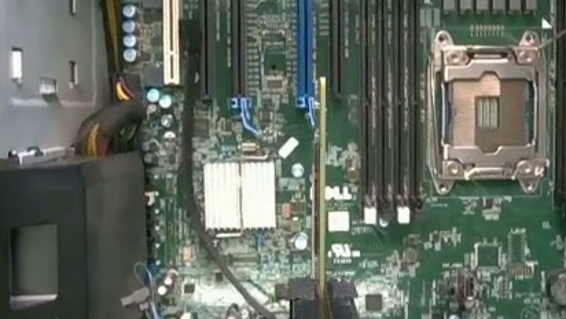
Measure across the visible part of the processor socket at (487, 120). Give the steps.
True span ≈ 8.3 cm
Edges: (486, 48), (488, 180)
Span in pixels = √((488 − 486)² + (180 − 48)²) = 132 px
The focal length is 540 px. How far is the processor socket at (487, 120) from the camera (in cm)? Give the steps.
Distance from the camera = focal length × true span ÷ span in pixels = 540 × 8.3 ÷ 132 = 34.0 cm
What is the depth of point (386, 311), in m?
0.349
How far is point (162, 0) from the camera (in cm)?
33.6
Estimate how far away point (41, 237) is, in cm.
21.7
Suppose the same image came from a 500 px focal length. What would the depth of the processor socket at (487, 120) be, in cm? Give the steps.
Distance from the camera = focal length × true span ÷ span in pixels = 500 × 8.3 ÷ 132 = 31.4 cm
